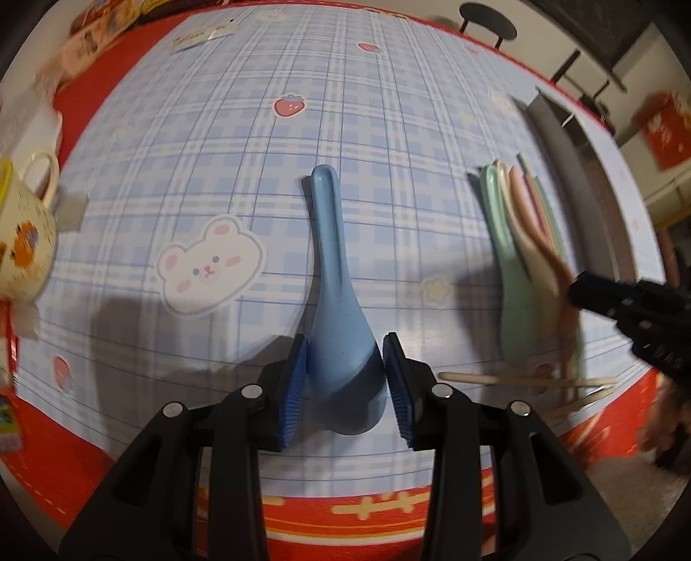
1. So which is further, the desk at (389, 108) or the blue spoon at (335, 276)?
the desk
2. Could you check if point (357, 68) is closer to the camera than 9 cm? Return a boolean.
false
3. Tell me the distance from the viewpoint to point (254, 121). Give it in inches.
7 in
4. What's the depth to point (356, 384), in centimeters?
11 cm
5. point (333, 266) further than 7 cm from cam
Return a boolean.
true
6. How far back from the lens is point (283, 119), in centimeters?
17 cm
